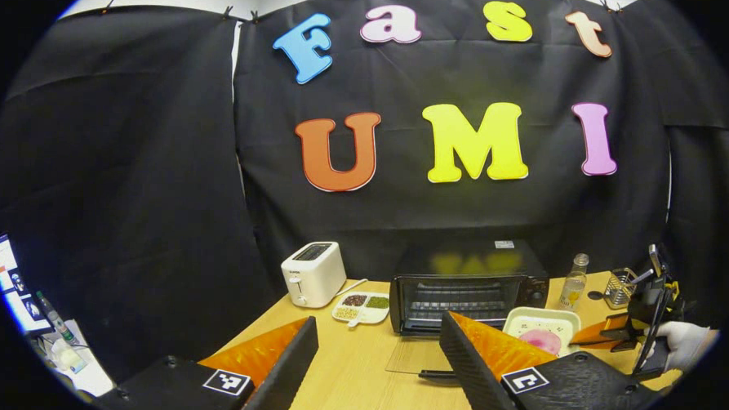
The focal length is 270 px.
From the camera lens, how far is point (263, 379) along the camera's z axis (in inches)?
2.92

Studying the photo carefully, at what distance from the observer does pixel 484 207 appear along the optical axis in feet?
2.42

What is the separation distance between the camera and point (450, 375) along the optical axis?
33.2cm

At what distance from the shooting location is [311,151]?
85.5cm

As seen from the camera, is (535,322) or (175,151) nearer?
(535,322)

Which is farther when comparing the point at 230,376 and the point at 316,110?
the point at 316,110

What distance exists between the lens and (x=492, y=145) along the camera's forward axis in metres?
0.71

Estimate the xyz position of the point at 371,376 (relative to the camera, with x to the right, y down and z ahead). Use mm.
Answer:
(7, 366, 391)

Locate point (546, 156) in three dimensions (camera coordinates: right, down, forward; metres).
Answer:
(0.565, -0.177, 0.658)

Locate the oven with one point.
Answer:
(469, 287)

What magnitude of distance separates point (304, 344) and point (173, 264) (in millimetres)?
759

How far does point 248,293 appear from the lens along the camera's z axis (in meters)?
0.86

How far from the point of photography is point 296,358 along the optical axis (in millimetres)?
103

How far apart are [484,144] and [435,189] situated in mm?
225

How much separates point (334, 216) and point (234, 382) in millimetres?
806

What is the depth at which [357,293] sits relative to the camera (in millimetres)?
681

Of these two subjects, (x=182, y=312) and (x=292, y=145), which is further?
(x=292, y=145)

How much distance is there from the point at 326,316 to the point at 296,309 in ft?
0.32
